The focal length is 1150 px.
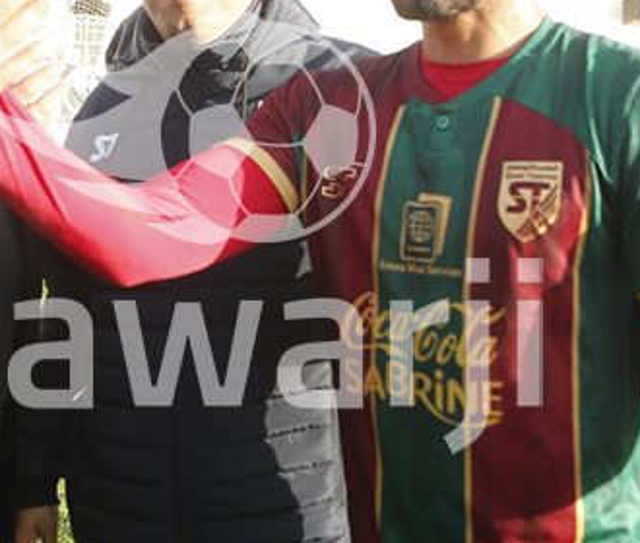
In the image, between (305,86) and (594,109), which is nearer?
(594,109)

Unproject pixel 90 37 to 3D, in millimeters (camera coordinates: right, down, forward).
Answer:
(-4171, -4252, 20562)

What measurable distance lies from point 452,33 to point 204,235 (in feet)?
1.93

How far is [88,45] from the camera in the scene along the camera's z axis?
20.0 m

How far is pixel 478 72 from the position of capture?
2.07m

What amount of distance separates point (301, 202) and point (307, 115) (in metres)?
0.17

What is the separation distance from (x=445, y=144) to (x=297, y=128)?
1.22 ft

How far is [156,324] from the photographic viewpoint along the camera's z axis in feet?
8.19

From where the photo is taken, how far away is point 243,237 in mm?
2287

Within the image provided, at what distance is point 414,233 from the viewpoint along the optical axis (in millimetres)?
2029

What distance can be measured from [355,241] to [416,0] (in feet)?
1.46

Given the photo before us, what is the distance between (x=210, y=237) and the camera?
219 cm

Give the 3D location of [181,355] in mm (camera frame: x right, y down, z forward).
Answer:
(-298, 181, 2466)

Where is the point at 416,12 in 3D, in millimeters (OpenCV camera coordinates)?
(171, -464, 2073)

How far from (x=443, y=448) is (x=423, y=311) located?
0.24m

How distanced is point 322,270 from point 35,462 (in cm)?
92

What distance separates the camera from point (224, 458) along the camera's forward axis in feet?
8.08

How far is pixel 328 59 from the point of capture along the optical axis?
2.58 metres

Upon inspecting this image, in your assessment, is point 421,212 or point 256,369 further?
point 256,369

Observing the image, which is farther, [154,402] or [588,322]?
[154,402]

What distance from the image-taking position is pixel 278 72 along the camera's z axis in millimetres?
2636
